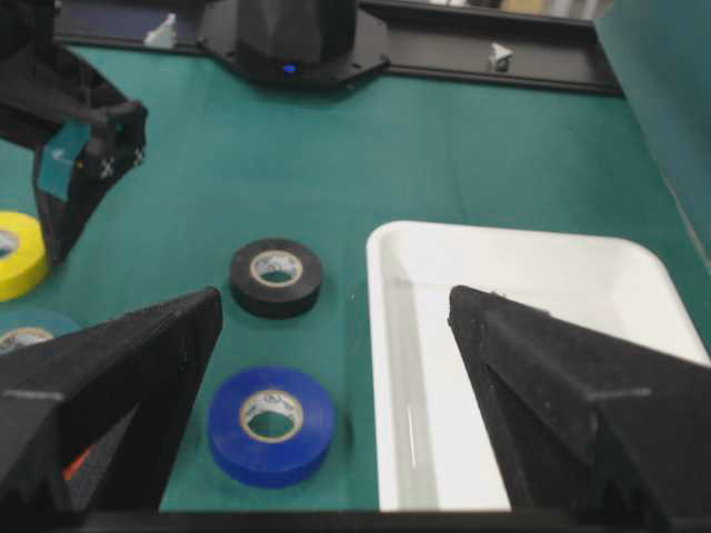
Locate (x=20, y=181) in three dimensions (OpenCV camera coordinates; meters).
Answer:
(-0.262, -0.074, 0.567)

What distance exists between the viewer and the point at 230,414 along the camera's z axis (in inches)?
16.34

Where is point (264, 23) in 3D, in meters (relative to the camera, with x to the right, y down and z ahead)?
(-0.087, -0.249, 0.711)

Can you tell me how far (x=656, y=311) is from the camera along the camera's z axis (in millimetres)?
512

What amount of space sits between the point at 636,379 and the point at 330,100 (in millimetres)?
659

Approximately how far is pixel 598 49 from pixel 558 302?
0.48m

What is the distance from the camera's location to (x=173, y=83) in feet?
2.31

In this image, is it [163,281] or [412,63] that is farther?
[412,63]

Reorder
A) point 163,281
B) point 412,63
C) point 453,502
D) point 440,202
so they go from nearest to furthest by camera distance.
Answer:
point 453,502
point 163,281
point 440,202
point 412,63

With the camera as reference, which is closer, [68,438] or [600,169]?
[68,438]

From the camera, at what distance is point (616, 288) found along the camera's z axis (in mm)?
553

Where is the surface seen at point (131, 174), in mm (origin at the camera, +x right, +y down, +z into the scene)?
(-182, -83, 591)

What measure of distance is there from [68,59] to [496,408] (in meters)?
0.36

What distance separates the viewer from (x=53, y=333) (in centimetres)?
44.3

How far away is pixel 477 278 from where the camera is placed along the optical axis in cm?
54.4

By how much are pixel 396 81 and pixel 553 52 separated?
231 mm

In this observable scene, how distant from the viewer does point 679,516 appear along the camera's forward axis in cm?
7.7

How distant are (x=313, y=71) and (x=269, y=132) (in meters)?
0.10

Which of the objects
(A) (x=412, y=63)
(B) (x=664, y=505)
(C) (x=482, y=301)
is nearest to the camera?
(B) (x=664, y=505)

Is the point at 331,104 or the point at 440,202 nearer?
the point at 440,202

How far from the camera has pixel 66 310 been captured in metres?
0.48

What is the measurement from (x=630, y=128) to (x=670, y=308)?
0.33 metres

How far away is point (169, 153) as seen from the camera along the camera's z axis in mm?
620
